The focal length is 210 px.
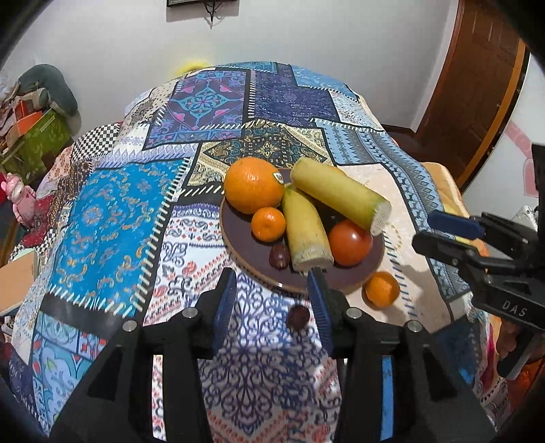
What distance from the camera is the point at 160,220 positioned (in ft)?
0.732

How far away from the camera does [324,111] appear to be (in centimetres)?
42.5

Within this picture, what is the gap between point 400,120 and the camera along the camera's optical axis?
170.6 centimetres

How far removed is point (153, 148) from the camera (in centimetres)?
33.3

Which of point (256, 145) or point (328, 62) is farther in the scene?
point (328, 62)

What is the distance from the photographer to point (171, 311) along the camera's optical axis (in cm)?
15.7

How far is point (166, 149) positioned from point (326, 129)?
0.317m

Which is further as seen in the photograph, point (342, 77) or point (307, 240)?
point (342, 77)

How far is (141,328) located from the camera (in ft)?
0.211

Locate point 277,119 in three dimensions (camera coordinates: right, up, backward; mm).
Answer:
(9, 203, -388)

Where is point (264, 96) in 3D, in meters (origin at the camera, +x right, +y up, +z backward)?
(-0.020, 0.276, -0.411)

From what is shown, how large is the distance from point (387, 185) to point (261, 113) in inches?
10.73

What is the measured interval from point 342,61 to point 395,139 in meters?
1.007

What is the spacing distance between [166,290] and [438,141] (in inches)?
91.74

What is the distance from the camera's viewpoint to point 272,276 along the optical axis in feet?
0.580

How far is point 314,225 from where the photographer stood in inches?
7.63

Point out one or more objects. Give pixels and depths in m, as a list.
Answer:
- dark fruit (298,317): 0.160 m
- tomato (349,243): 0.188 m

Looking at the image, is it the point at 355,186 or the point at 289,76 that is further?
the point at 289,76
